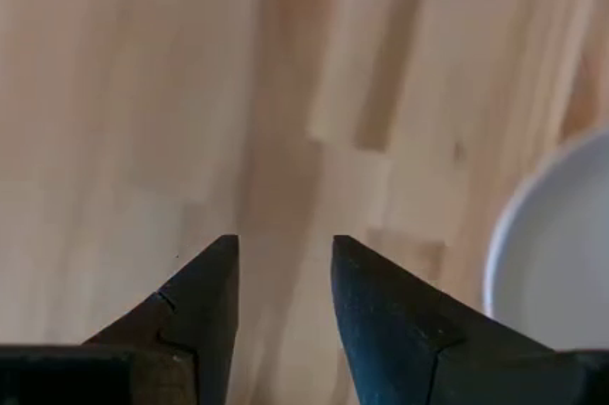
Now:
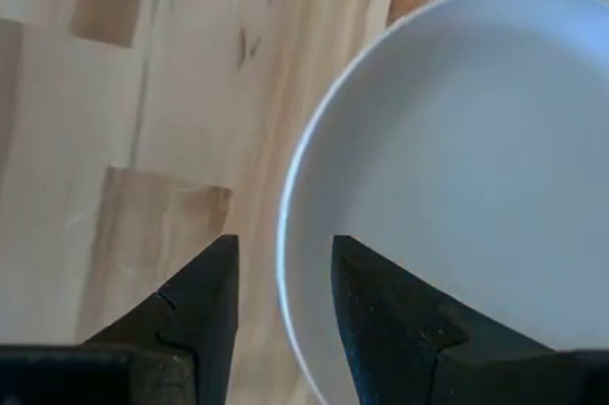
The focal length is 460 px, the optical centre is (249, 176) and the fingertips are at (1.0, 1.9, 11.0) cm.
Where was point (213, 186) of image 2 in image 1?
[435, 242]
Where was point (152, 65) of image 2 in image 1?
[398, 165]
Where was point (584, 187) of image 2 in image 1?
out of view
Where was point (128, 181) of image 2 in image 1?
[382, 238]
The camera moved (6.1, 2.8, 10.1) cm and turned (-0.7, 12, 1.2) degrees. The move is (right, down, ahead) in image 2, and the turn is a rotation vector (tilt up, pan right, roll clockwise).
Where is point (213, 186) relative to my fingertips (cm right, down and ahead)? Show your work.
In image 1: (435, 242)
Lens distortion: small
With the camera's turn undone = (435, 242) rotated by (0.7, -12, -1.2) degrees = (331, 230)
Parallax in x = 331 - 213 = 118 px
Pixels from centre = 331 - 249 = 82 px
Depth = (focal length × move right - pixels from centre × move ahead) / parallax = (460 × 6.1 - 82 × 10.1) / 118 = (2806 - 828.2) / 118 = 1977.8 / 118 = 16.8 cm
Right of the camera = (x - centre x) × depth / focal length = (213 - 249) × 16.8 / 460 = -1.3 cm
Down from the camera = (y - centre y) × depth / focal length = (186 - 176) × 16.8 / 460 = 0.4 cm
From the fingertips = (right, down, depth) - fingertips = (-1.3, 0.4, 16.8) - (1.0, 1.9, 11.0) = (-2.3, -1.5, 5.8) cm
Would the fingertips close on that exact spot? no
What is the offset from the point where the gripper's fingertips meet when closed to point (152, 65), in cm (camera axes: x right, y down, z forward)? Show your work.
In image 1: (398, 165)
Lens distortion: small
With the camera's turn undone = (398, 165) rotated by (0.7, -12, -1.2) degrees = (297, 158)
Parallax in x = 297 - 152 = 145 px
Pixels from centre = 297 - 249 = 48 px
Depth = (focal length × move right - pixels from centre × move ahead) / parallax = (460 × 6.1 - 48 × 10.1) / 145 = (2806 - 484.8) / 145 = 2321.2 / 145 = 16.0 cm
Right of the camera = (x - centre x) × depth / focal length = (152 - 249) × 16.0 / 460 = -3.4 cm
Down from the camera = (y - centre y) × depth / focal length = (65 - 176) × 16.0 / 460 = -3.9 cm
From the fingertips = (right, down, depth) - fingertips = (-3.4, -3.9, 16.0) - (1.0, 1.9, 11.0) = (-4.4, -5.8, 5.0) cm
Would the fingertips close on that exact spot? no
